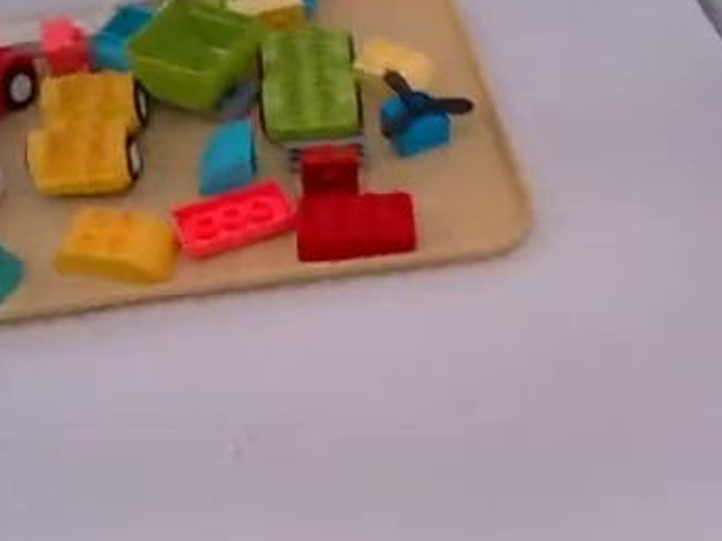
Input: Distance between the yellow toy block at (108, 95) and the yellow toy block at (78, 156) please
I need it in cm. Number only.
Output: 5.0
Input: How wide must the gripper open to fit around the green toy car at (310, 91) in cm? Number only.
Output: 5.7
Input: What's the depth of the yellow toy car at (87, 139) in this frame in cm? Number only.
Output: 47.7
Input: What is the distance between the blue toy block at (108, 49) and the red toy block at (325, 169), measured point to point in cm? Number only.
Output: 18.8
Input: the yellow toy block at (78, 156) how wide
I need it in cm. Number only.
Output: 6.3
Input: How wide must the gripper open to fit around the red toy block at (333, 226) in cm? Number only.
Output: 3.4
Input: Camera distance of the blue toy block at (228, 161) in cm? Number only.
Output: 45.9
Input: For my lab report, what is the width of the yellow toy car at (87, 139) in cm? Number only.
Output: 6.2
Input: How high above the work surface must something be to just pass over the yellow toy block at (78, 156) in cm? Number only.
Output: 3.0
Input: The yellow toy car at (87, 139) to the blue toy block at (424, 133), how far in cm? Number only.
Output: 19.7
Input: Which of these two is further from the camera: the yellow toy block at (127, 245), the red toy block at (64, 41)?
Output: red toy block
